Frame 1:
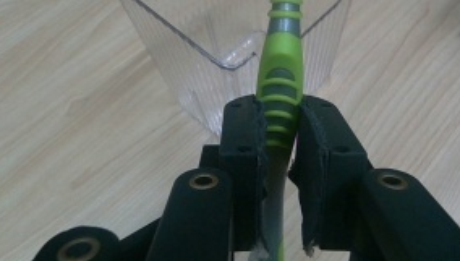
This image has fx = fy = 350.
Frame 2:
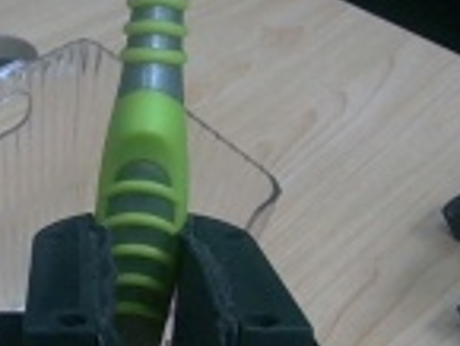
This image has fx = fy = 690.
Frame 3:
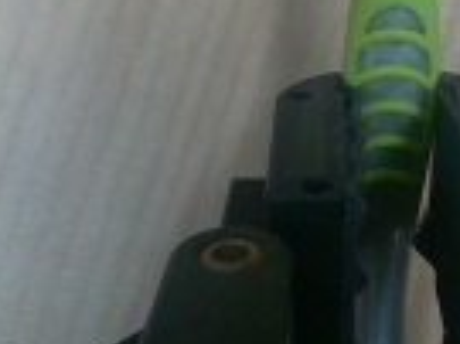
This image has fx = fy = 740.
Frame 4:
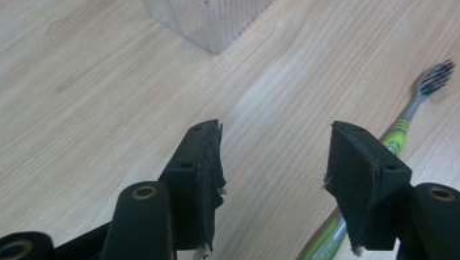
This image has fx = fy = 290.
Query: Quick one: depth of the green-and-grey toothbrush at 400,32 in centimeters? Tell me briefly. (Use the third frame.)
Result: Its depth is about 9.9 centimetres.
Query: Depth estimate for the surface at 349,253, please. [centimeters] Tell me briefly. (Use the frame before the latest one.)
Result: About 8.0 centimetres from the camera.
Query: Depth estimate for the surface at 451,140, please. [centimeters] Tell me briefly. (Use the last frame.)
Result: Close to 17.5 centimetres.
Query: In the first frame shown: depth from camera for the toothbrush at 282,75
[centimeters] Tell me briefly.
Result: Close to 10.5 centimetres.
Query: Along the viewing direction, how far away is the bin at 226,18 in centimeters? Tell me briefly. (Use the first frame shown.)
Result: That's 26.4 centimetres.
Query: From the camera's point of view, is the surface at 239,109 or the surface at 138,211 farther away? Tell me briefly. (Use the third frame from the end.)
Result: My answer is the surface at 239,109.
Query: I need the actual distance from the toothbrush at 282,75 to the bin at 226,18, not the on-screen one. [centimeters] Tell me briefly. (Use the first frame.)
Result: I'd say 17.4 centimetres.
